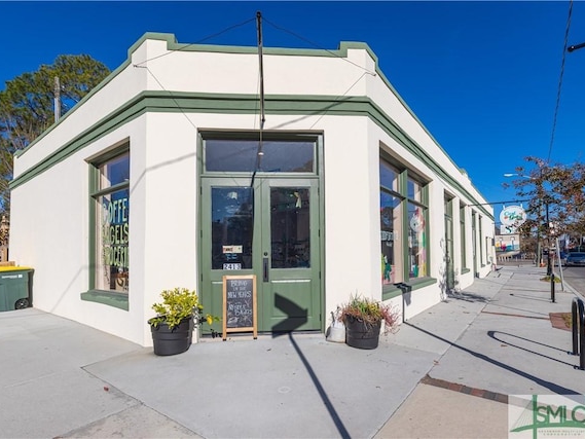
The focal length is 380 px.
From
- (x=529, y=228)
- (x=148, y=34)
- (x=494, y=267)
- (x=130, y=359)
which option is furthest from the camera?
(x=494, y=267)

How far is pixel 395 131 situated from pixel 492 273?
19.1m

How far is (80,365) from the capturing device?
476 cm

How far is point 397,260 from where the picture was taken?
820 centimetres

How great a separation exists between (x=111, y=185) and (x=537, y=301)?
11.2 m

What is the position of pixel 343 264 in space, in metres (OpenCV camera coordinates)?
(0.80, 0.70, 5.98)

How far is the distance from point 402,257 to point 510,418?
5141 millimetres

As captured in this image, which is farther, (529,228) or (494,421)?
(529,228)

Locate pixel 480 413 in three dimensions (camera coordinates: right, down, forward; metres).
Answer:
(1.65, 1.71, 3.41)

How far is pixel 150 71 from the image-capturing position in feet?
19.2

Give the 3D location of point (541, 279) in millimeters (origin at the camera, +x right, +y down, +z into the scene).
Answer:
(12075, 2897, 18891)

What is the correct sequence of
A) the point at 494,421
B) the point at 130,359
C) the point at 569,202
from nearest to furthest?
the point at 494,421 < the point at 130,359 < the point at 569,202

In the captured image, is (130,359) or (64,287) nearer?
(130,359)

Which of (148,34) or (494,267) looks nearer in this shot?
(148,34)

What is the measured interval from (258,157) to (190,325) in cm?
273

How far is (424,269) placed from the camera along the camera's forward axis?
9.91 metres

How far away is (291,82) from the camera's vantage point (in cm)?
613

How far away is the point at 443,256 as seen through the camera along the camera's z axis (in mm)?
10862

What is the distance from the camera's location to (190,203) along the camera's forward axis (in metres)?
5.77

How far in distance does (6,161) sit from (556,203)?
2447 cm

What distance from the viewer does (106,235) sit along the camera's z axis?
7.28 metres

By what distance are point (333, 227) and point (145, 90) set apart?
355cm

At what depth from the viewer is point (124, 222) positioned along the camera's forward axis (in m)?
6.78
